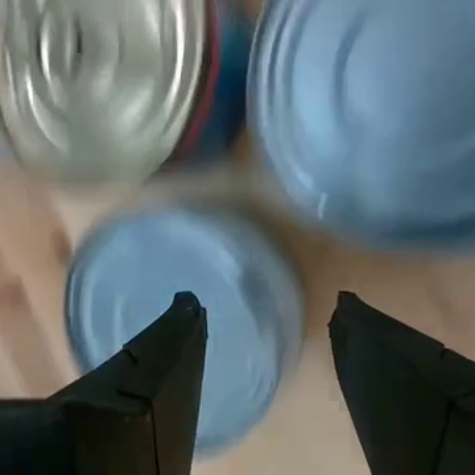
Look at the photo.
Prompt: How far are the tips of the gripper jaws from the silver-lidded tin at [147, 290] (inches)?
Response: 2.0

